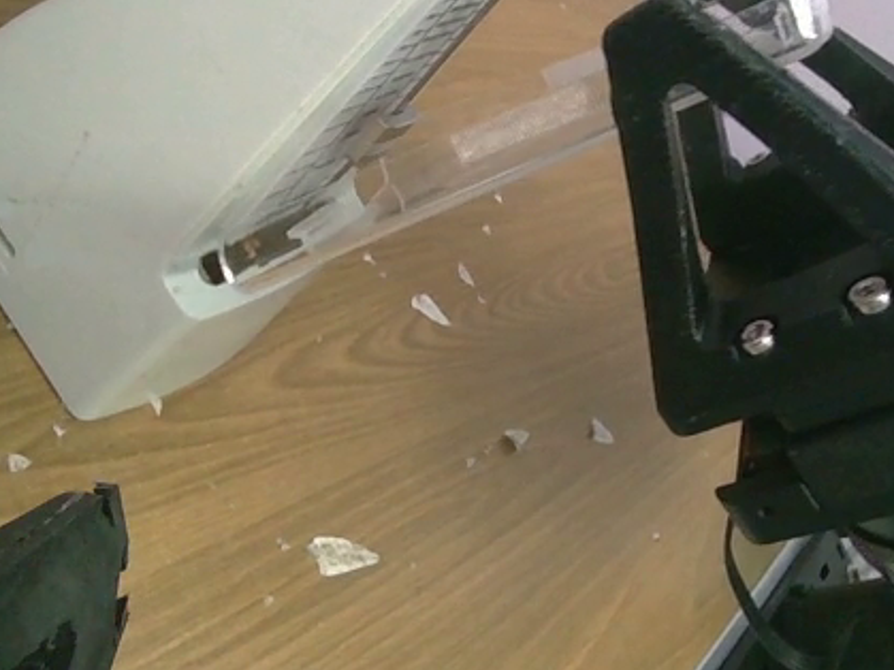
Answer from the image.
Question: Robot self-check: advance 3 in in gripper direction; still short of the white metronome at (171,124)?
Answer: yes

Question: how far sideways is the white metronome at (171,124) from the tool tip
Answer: The off-center distance of the white metronome at (171,124) from the gripper centerline is 7.9 cm left.

